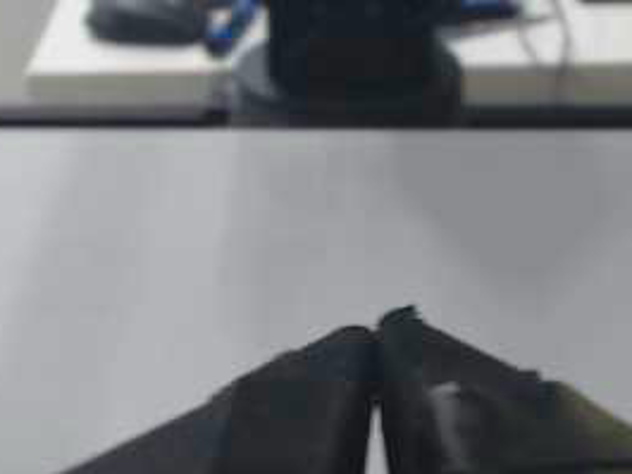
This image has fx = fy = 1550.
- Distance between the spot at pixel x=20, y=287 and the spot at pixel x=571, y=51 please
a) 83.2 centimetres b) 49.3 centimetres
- a) 83.2 centimetres
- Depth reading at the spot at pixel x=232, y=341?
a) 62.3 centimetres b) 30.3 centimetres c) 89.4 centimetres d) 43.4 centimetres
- d) 43.4 centimetres
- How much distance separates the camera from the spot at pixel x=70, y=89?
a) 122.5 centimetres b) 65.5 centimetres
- a) 122.5 centimetres
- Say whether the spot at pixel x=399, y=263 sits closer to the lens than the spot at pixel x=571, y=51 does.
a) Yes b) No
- a) Yes
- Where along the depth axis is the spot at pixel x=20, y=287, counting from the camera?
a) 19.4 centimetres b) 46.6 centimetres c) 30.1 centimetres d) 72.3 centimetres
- b) 46.6 centimetres
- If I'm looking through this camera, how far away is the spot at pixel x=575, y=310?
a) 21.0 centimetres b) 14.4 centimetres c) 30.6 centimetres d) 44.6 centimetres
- d) 44.6 centimetres
